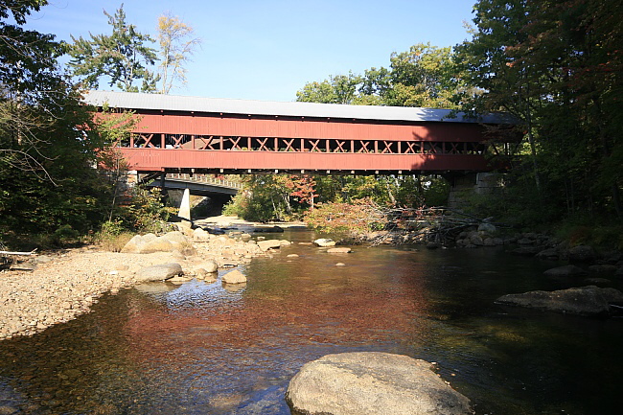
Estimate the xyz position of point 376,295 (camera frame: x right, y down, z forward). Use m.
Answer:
(1.41, 1.92, 9.02)

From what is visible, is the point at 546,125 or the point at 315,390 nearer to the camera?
the point at 315,390

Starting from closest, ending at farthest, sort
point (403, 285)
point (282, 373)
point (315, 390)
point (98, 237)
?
1. point (315, 390)
2. point (282, 373)
3. point (403, 285)
4. point (98, 237)

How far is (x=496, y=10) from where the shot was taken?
21.3m

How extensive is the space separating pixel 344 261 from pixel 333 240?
255 inches

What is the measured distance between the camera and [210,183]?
4112 centimetres

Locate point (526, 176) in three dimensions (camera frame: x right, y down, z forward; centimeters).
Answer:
(1052, -150, 2020)

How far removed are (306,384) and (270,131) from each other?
785 inches

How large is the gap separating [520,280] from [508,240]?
8.46 metres

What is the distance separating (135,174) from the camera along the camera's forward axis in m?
20.5

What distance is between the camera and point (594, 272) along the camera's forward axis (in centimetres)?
1082

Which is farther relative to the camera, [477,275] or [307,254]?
[307,254]

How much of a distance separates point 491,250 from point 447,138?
10355mm

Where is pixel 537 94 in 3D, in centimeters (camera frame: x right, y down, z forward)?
(974, -488, 1783)

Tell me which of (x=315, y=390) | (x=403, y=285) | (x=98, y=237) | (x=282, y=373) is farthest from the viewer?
(x=98, y=237)

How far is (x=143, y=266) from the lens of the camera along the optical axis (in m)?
11.3

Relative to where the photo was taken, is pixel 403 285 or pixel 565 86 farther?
pixel 565 86

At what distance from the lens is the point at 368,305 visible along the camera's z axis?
26.9 feet

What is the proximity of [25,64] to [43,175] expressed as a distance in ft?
10.3

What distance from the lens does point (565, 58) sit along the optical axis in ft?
54.7

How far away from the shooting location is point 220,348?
5.86 meters

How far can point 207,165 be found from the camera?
22.1 metres

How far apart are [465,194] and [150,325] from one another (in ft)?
70.2
